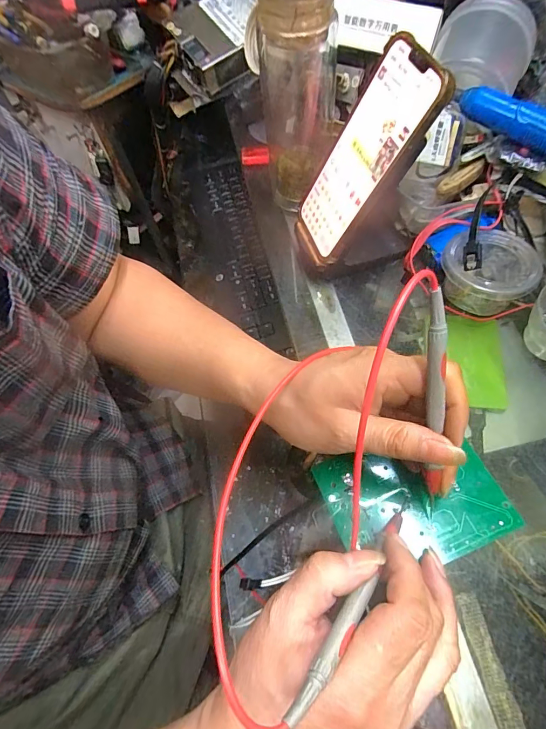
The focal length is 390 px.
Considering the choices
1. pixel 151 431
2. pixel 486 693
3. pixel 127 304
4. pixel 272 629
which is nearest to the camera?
pixel 272 629

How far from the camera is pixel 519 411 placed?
0.336 m

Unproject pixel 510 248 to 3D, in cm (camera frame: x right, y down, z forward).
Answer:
(21.3, -10.0, 34.0)

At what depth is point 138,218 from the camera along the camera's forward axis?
89.1cm

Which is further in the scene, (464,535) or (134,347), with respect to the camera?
(134,347)

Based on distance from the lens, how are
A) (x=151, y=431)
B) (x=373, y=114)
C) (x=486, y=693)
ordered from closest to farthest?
1. (x=486, y=693)
2. (x=373, y=114)
3. (x=151, y=431)

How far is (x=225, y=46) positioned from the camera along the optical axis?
52.0cm

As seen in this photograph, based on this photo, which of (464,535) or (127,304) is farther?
(127,304)

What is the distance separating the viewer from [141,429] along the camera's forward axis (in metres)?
0.517

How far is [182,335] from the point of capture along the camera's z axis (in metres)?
0.338

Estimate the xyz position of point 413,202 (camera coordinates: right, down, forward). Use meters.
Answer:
(0.134, -0.148, 0.366)

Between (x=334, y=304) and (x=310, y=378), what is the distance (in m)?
0.149

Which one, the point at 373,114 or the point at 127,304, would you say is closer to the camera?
the point at 373,114

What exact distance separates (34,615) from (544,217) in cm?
56.7

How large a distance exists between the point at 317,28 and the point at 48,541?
437 millimetres

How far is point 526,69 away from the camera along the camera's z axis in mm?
367

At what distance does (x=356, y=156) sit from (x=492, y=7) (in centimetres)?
16.4

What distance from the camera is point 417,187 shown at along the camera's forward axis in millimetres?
363

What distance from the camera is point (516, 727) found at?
0.703ft

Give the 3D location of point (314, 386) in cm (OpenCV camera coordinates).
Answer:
(2.8, 1.6, 24.4)

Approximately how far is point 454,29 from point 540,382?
0.328 metres

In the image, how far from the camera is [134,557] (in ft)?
1.465

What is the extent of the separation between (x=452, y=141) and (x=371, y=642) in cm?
38.9
